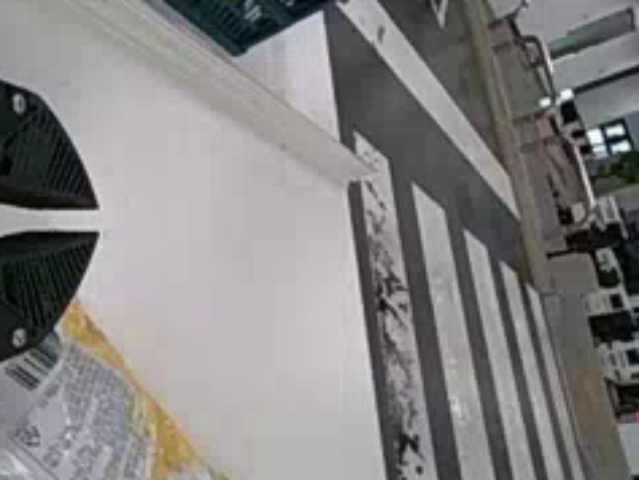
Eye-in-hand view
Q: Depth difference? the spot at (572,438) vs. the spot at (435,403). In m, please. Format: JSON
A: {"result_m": 2.78}
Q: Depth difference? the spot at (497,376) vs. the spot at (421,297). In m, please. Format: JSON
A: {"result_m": 0.84}
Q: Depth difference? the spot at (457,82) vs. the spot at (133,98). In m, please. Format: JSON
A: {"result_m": 5.27}
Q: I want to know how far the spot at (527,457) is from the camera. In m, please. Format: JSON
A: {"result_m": 4.11}
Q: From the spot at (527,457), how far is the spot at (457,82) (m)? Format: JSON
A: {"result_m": 3.39}
